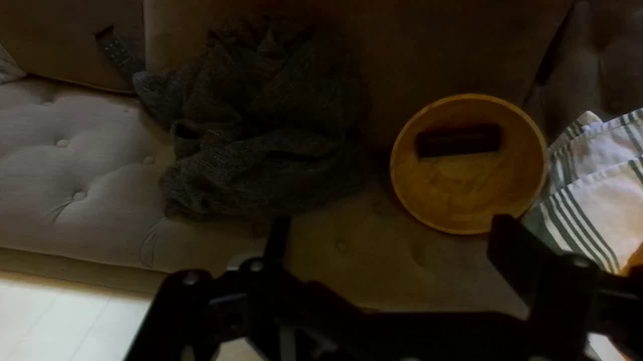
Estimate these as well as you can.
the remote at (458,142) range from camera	752 mm.
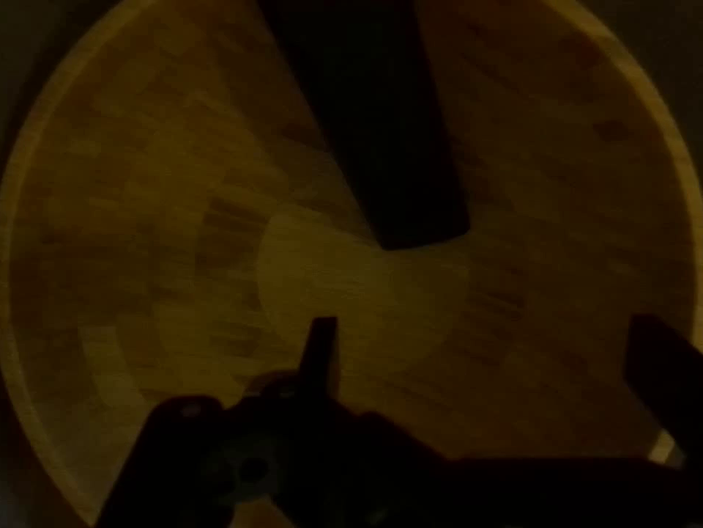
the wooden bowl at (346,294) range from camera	333 mm.
